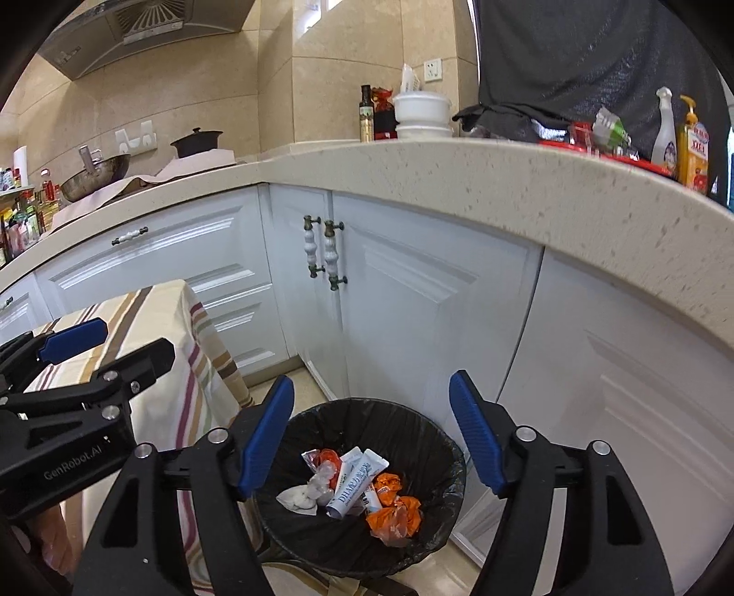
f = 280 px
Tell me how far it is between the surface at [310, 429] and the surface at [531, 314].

Around 35.3 cm.

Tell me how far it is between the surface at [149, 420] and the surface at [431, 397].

Around 33.2 cm.

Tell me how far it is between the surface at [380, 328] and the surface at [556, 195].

Around 32.1 cm.

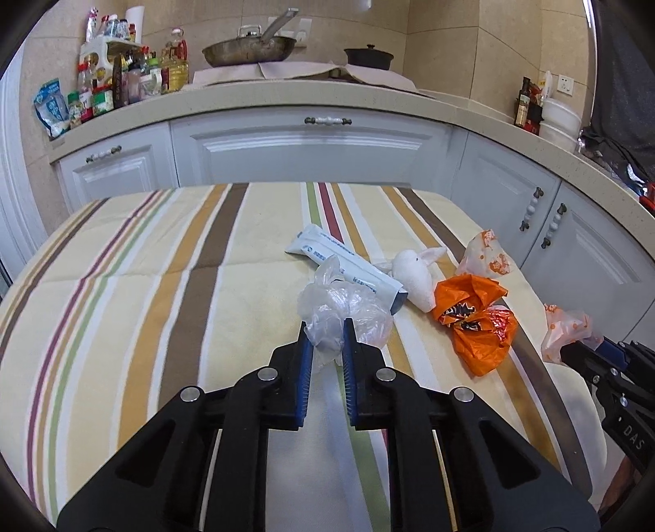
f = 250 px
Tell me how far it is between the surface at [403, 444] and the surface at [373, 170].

Around 70.8 cm.

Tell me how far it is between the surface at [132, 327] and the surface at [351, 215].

Around 28.2 cm.

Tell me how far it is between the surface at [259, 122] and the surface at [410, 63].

Around 90.0 cm.

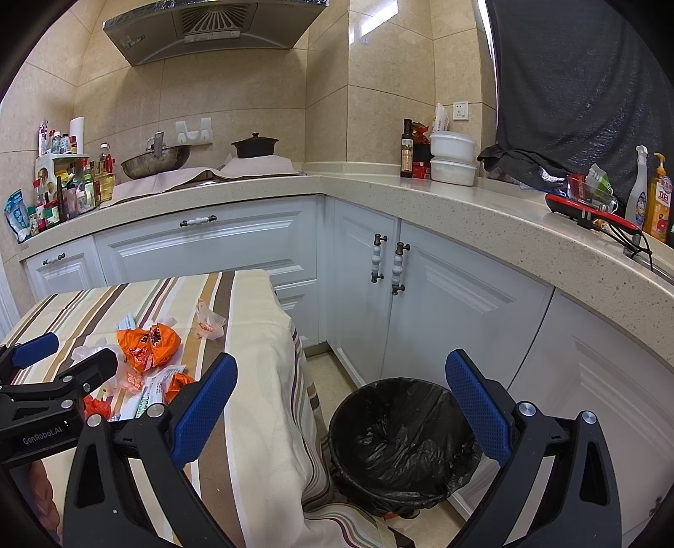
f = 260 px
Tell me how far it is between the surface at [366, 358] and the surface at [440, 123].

Around 94.8 cm.

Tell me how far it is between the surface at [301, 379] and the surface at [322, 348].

Around 77.7 cm.

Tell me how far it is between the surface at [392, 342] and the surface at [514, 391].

Around 34.7 cm.

